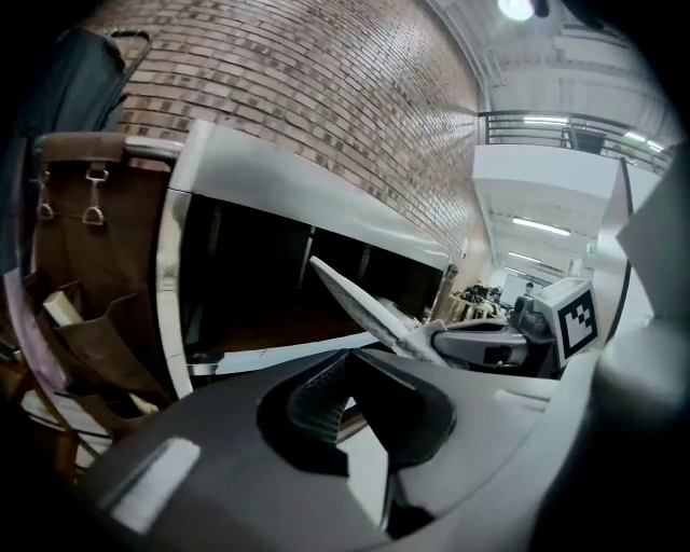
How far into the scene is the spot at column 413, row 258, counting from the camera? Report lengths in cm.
~39 centimeters
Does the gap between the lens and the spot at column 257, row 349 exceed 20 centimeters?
yes
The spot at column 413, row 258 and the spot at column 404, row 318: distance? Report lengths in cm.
~27 centimeters
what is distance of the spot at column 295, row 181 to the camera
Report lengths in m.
~0.18 meters
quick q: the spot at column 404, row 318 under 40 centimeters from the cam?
no
